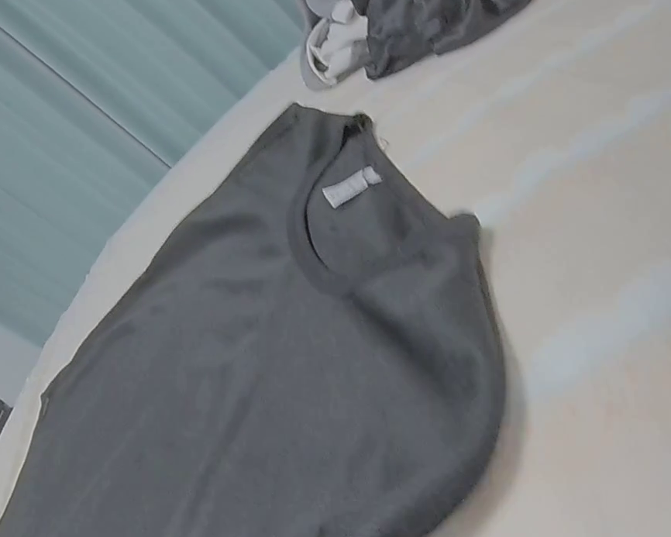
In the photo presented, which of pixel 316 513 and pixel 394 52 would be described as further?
pixel 394 52

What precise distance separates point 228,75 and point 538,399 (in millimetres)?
1694

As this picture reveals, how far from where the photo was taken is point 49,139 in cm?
154.0

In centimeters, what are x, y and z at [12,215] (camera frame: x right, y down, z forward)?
(-160.8, -34.1, 170.2)

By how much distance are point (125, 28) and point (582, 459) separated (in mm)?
1823

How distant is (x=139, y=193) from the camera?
1741mm

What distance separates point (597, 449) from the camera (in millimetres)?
75

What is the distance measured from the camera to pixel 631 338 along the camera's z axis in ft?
0.283

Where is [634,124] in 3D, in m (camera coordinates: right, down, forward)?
(0.111, -0.059, 0.131)

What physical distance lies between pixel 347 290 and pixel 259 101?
2.674ft

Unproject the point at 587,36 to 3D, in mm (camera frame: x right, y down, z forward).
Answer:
(137, -135, 193)

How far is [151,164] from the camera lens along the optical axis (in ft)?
5.505

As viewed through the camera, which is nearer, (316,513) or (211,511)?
(316,513)

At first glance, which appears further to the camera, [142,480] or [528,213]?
[142,480]

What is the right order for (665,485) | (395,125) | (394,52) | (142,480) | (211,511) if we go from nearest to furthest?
(665,485) < (211,511) < (142,480) < (395,125) < (394,52)

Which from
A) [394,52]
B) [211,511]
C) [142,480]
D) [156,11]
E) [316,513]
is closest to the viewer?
[316,513]

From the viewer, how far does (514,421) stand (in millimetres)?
93

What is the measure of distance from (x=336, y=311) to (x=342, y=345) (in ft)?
0.064

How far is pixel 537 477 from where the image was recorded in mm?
79

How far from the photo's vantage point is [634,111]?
13.5 centimetres

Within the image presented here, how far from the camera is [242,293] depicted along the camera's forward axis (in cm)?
23.7

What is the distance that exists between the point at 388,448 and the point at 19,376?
9.080 feet

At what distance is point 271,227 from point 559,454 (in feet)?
0.759
